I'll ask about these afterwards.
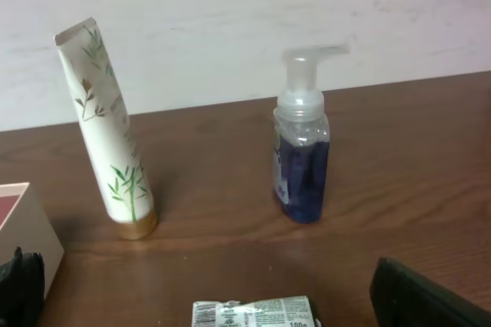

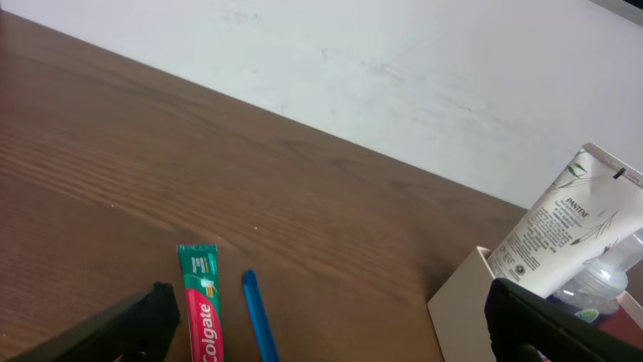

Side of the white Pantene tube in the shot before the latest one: left.
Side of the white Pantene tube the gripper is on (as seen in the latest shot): left
